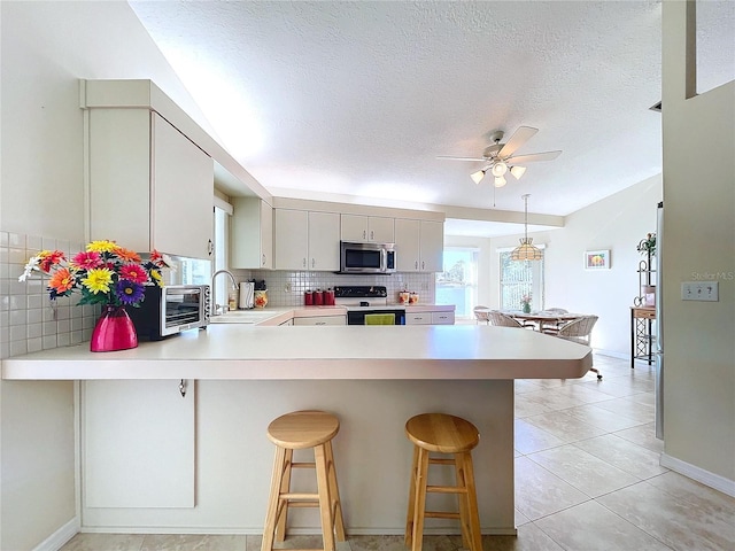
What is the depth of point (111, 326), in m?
1.227
